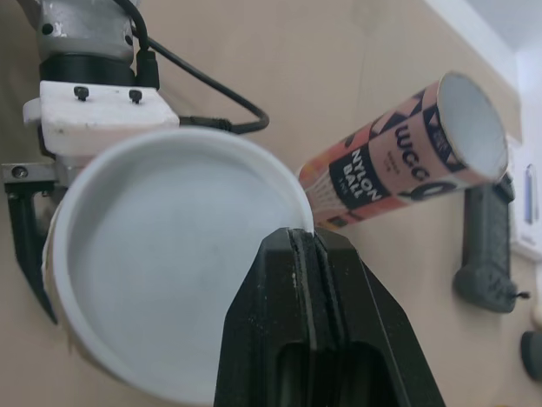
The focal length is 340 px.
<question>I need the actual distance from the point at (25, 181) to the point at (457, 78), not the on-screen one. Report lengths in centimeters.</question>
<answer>roughly 24.3 centimeters</answer>
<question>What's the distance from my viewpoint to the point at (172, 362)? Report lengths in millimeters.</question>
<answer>Somewhere near 88 millimeters.</answer>
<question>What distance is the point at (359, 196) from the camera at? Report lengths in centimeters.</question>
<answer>That's 23.8 centimeters.</answer>
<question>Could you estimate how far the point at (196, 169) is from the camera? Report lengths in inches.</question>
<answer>Roughly 4.1 inches.</answer>
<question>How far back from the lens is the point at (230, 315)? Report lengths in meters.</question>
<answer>Depth: 0.066 meters.</answer>
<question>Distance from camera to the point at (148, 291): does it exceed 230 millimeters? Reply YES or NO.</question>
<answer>NO</answer>
